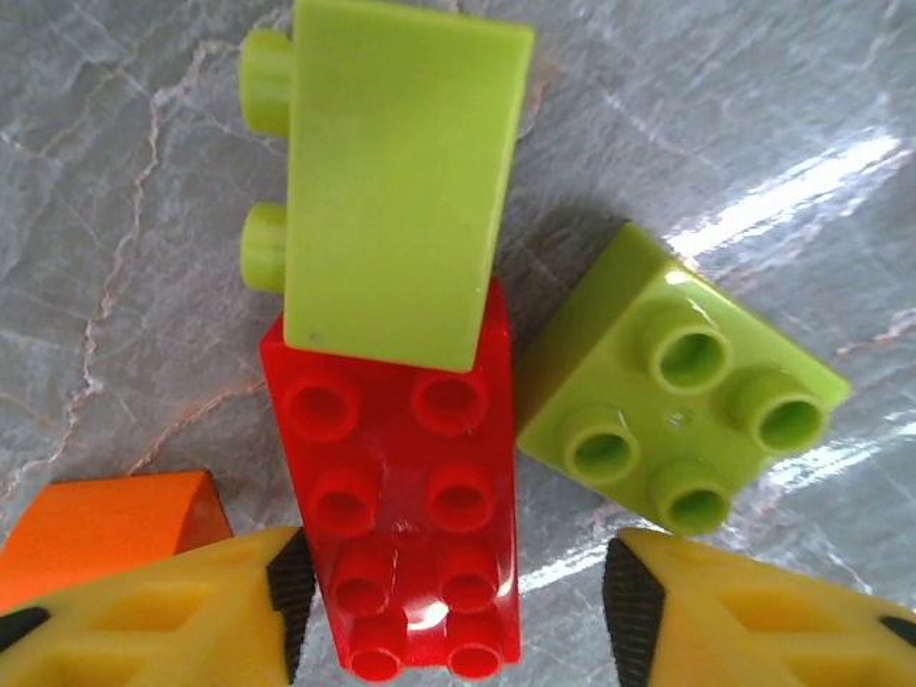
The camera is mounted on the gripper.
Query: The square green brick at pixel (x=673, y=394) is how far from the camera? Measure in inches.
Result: The square green brick at pixel (x=673, y=394) sits about 2.8 inches away.
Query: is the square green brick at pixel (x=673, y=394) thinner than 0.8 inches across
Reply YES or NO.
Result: NO
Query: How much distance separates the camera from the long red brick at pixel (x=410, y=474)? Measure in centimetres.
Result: 7.6 centimetres or so.
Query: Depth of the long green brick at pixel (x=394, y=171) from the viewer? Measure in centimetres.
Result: The depth is 4.9 centimetres.
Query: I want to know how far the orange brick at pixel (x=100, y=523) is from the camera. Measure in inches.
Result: Looks like 3.8 inches.
